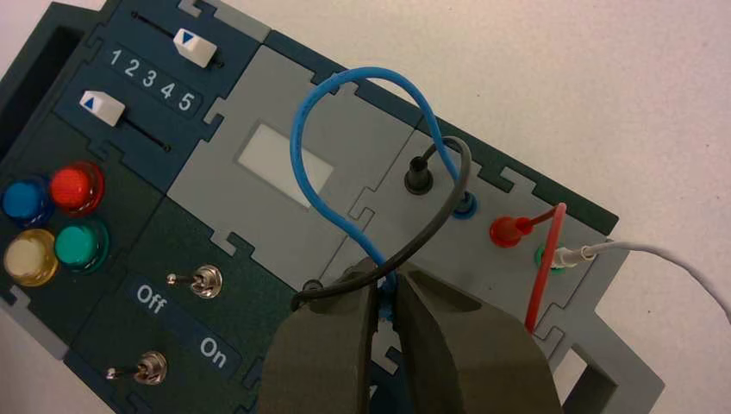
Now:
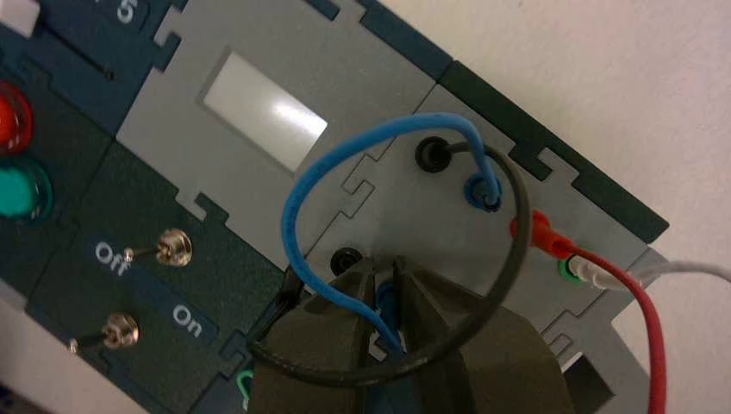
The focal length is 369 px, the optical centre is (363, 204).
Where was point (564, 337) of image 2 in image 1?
[556, 330]
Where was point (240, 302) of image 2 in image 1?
[263, 327]
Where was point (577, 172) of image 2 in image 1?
[534, 183]
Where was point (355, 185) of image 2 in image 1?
[359, 212]
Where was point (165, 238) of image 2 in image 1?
[200, 271]
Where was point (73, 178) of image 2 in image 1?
[128, 231]
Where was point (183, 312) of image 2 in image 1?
[209, 344]
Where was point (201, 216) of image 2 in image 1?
[231, 252]
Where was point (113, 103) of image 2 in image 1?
[167, 169]
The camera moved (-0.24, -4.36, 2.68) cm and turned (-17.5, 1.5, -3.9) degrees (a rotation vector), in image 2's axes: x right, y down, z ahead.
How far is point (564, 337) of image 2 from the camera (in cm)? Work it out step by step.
Same point in image 1: (556, 330)
Lens distortion: small
With the camera's turn undone = (556, 330) rotated by (17.5, -1.5, 3.9) degrees = (529, 223)
Disparity in y = 223 − 337 = -114 px
Pixels from centre = 223 − 204 = 19 px
Depth = (focal length × move down − pixels from centre × move ahead) ÷ disparity = (369 × (-4.36) − 19 × 2.68) ÷ (-114) = (-1608.84 − 50.92) ÷ (-114) = -1659.76 ÷ (-114) = 14.6 cm
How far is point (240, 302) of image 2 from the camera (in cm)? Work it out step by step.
Same point in image 1: (263, 327)
Lens distortion: small
With the camera's turn undone = (263, 327) rotated by (17.5, -1.5, 3.9) degrees = (254, 204)
Disparity in y = 204 − 302 = -98 px
Pixels from centre = 204 − 204 = 0 px
Depth = (focal length × move down − pixels from centre × move ahead) ÷ disparity = (369 × (-4.36) − 0 × 2.68) ÷ (-98) = (-1608.84 − 0) ÷ (-98) = -1608.84 ÷ (-98) = 16.4 cm
